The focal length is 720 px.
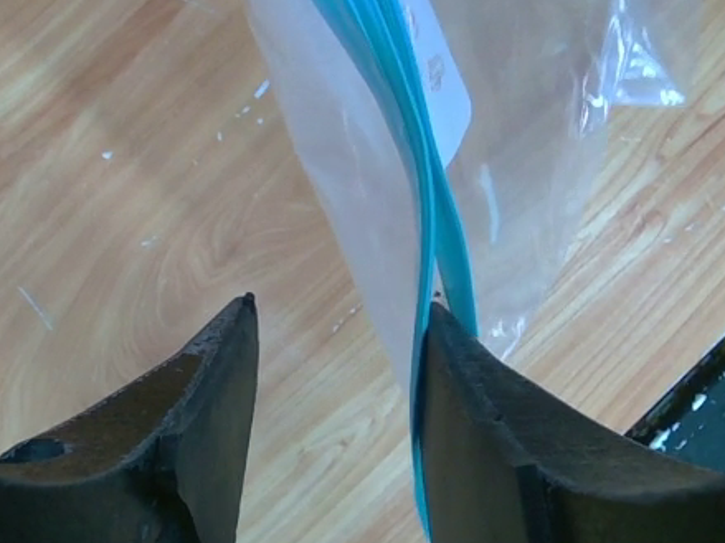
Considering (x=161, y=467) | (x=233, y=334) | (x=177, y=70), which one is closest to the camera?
(x=161, y=467)

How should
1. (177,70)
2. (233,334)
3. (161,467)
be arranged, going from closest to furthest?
1. (161,467)
2. (233,334)
3. (177,70)

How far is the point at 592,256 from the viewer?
303mm

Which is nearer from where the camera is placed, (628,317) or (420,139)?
(420,139)

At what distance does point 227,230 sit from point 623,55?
182 mm

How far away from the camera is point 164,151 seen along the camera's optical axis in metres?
0.29

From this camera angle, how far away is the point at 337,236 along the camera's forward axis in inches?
11.73

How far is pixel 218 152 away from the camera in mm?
295

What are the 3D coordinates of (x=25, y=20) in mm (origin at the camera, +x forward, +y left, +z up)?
(288, 141, 105)

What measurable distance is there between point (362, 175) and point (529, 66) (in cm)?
8.5

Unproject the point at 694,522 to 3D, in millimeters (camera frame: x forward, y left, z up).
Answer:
(42, -19, -14)

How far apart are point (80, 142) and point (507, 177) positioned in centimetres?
18.0

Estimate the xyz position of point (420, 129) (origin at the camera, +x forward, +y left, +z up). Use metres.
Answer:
(0.134, -0.011, 0.027)

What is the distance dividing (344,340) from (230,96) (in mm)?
113

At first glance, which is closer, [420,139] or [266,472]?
[420,139]

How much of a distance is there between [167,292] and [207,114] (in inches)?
3.01

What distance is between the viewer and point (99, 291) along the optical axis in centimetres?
29.7

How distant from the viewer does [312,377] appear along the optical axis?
11.92 inches

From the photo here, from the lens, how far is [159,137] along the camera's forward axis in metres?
0.29

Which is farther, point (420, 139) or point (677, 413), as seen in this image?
point (677, 413)

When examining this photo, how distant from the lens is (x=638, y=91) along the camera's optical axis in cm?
29.9

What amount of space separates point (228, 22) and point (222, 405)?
0.23 m

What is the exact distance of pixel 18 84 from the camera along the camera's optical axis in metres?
0.29
